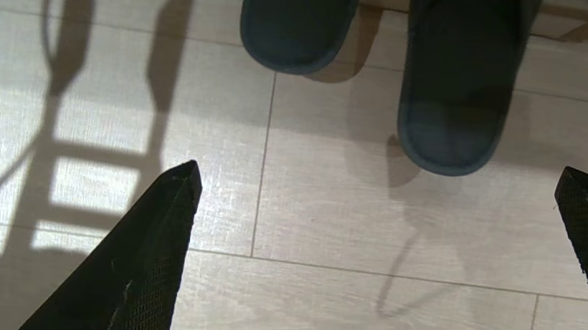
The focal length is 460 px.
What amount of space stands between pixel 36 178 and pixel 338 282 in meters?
0.301

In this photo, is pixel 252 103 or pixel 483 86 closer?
pixel 483 86

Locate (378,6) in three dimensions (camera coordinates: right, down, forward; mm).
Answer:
(81, -149, 438)

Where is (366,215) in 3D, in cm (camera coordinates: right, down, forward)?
(7.0, 4.9, 44.1)

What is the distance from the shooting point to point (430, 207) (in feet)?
1.433

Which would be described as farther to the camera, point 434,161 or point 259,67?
point 259,67

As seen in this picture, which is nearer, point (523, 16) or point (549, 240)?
point (523, 16)

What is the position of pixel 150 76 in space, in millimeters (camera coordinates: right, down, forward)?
(-132, -82, 453)

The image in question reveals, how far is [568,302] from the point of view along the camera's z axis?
16.83 inches

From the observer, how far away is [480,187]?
43.3 cm

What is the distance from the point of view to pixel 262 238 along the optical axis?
449 mm

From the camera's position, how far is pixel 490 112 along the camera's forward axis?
0.330 metres

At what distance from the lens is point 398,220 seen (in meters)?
0.439

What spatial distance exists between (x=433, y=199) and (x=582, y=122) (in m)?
0.167

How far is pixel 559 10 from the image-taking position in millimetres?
363

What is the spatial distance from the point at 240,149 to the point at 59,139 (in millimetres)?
167

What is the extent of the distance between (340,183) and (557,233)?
22.2 cm

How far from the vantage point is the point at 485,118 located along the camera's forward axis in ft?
1.083

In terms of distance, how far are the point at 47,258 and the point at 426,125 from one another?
373 millimetres

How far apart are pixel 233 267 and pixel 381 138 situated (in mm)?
189

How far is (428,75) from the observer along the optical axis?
33.6 cm
